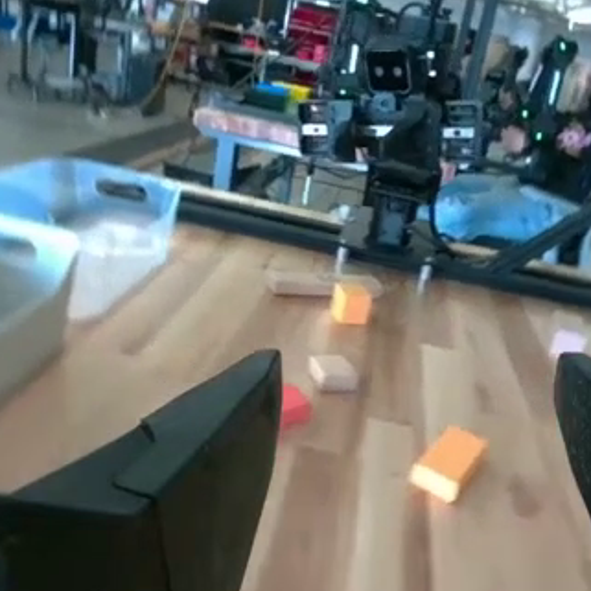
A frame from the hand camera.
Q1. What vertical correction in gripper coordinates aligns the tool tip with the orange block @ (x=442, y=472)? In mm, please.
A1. 185mm down

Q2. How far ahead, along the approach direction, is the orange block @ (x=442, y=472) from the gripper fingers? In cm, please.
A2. 21.1cm

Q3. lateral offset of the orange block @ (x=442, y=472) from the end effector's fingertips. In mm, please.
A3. 31mm to the right

